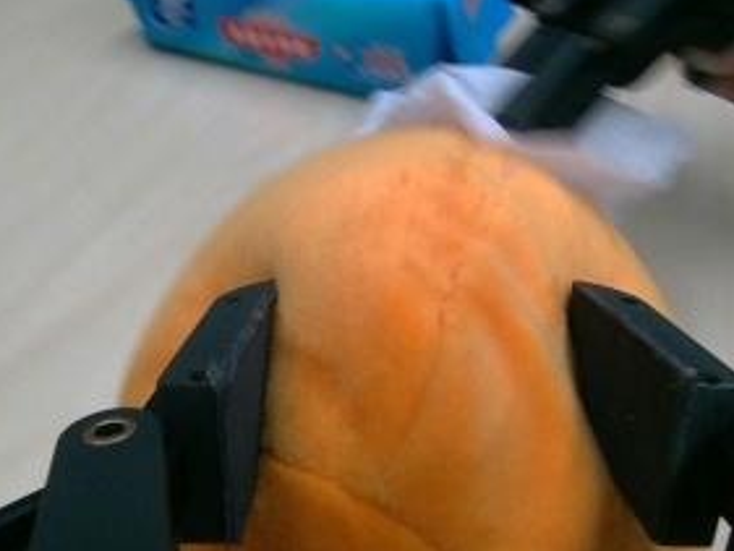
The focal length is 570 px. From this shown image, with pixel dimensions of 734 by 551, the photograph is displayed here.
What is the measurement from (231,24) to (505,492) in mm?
307

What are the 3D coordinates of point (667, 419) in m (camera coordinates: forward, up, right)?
(0.072, -0.019, 0.039)

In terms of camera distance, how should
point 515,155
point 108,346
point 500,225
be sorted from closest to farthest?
point 500,225, point 515,155, point 108,346

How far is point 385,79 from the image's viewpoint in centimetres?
30.5

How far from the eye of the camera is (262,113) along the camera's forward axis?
1.003 ft

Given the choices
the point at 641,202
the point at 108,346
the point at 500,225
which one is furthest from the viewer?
the point at 641,202

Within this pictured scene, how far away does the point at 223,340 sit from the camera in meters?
0.08

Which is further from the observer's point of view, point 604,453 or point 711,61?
point 711,61

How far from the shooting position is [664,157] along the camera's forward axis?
158 millimetres

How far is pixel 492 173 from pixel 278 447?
0.07m

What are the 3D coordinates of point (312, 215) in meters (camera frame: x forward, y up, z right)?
(0.103, 0.011, -0.010)

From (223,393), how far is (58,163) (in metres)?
0.25

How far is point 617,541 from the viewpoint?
0.08 metres

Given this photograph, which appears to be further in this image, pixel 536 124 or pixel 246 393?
pixel 536 124

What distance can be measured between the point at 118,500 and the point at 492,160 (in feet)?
0.32

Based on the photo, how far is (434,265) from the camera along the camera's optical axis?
0.10 meters

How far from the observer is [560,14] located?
15.4 centimetres

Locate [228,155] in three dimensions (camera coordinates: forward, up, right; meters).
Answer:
(0.277, 0.058, -0.067)

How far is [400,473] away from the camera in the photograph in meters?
0.08

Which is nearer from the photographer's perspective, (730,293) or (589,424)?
(589,424)

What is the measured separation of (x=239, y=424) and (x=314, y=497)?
0.061 ft

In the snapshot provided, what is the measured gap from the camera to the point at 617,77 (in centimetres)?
14.8

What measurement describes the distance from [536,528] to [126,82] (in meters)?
0.33
